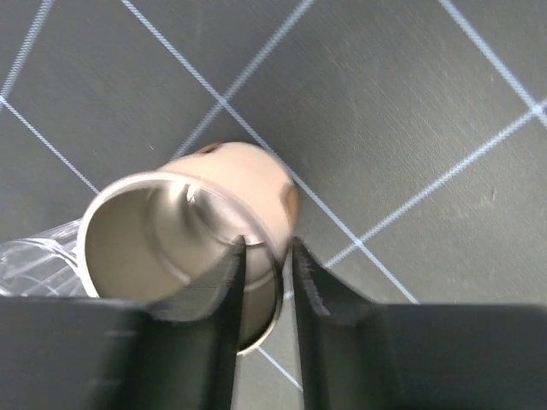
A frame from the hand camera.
distance from camera to the spot at (28, 131): 21.6 cm.
the spot at (108, 217) z-depth: 13.2 cm.
the spot at (449, 149) depth (from camera): 16.4 cm.
more distant of the spot at (477, 254) / the spot at (482, 96): The spot at (477, 254).
the spot at (520, 212) depth (from camera): 16.6 cm.
the spot at (274, 125) z distance from camera: 17.9 cm.
the spot at (520, 212) ↔ the spot at (274, 125) distance: 13.2 cm.
